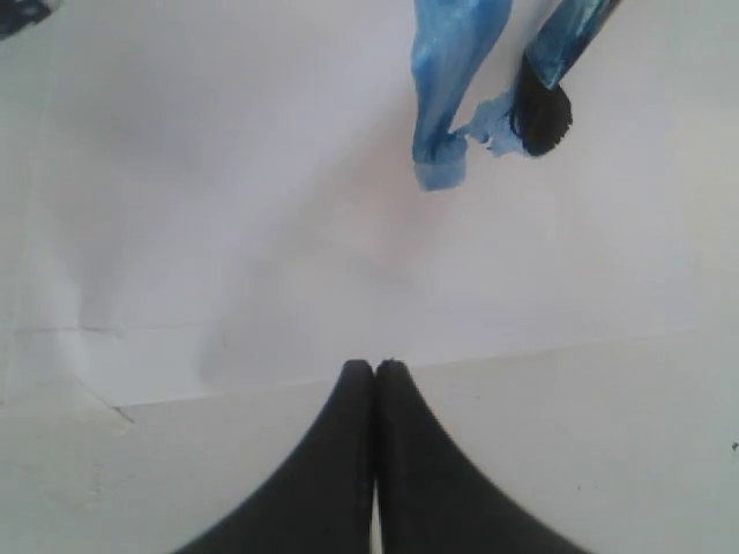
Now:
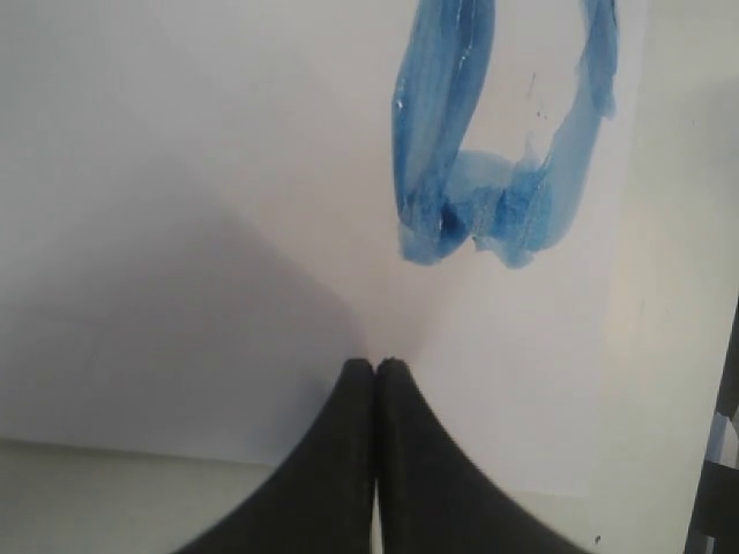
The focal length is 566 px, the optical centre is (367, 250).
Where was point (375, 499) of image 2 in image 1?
on the gripper
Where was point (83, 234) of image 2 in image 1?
[204, 276]
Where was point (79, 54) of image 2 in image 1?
[174, 164]
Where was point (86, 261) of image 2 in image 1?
[210, 293]
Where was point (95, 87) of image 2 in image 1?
[188, 181]
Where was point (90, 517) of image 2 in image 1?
[253, 456]
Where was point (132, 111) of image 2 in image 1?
[214, 189]
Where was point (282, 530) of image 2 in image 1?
on the gripper
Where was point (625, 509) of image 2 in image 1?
out of view
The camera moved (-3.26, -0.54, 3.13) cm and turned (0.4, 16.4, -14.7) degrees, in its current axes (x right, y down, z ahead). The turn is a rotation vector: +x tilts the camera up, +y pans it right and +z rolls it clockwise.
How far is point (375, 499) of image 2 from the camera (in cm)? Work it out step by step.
Same point in image 1: it moves with the camera, so can't triangulate
Depth by eye ≈ 10.1 cm
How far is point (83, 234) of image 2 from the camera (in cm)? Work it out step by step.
Same point in image 1: (204, 276)
Lens distortion: small
With the camera's turn undone = (204, 276) rotated by (-0.4, -16.4, 14.7) degrees = (7, 213)
Shift in x = 7 - 83 = -76 px
Pixels from centre = 7 - 367 = -360 px
Depth = (focal length · move right - pixels from centre · move ahead) / shift = (566 · (-3.26) - (-360) · 3.13) / (-76) = (-1845.16 - (-1126.8)) / (-76) = -718.36 / (-76) = 9.5 cm
